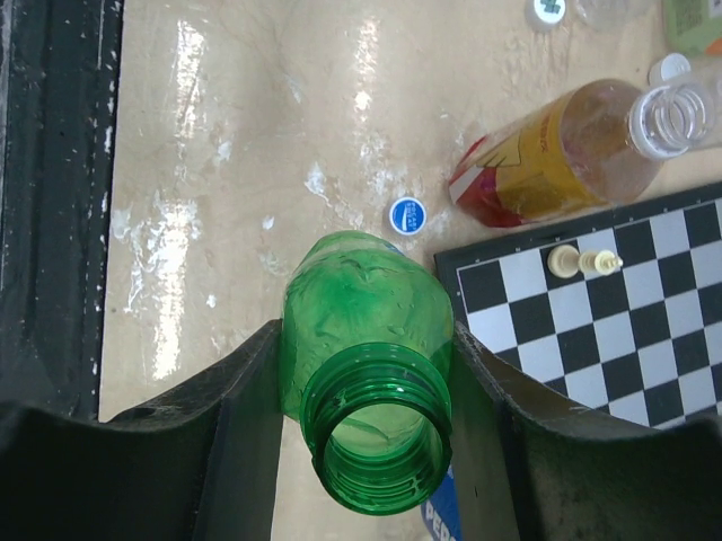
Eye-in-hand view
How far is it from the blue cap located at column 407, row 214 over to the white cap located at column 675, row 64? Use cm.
Somewhere around 27.5 centimetres.
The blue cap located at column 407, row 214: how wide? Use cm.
Looks like 2.8 centimetres.
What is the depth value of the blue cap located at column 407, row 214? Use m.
I'd say 0.334 metres.
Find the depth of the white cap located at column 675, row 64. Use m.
Approximately 0.378 metres.
